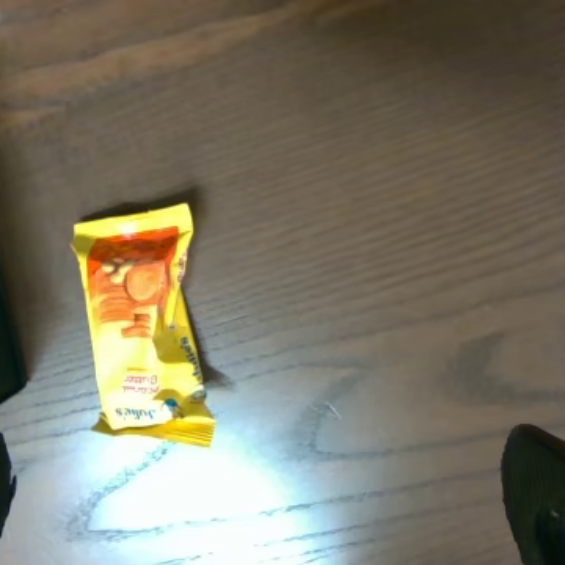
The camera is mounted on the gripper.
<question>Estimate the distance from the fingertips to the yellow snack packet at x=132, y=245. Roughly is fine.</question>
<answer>0.18 m</answer>
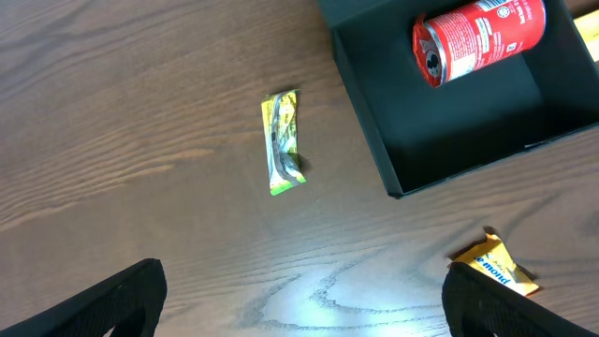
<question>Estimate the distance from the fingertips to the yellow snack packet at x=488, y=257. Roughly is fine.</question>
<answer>0.30 m</answer>
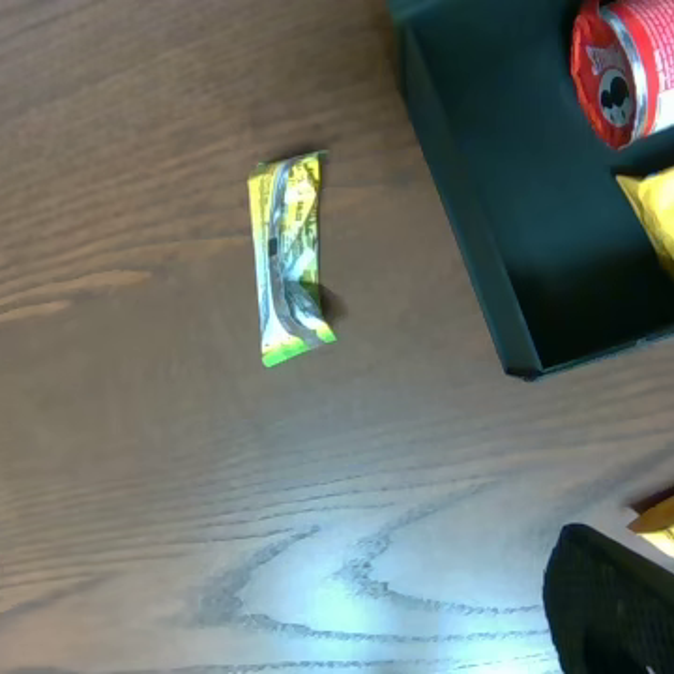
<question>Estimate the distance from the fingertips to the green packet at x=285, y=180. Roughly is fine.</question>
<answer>0.28 m</answer>
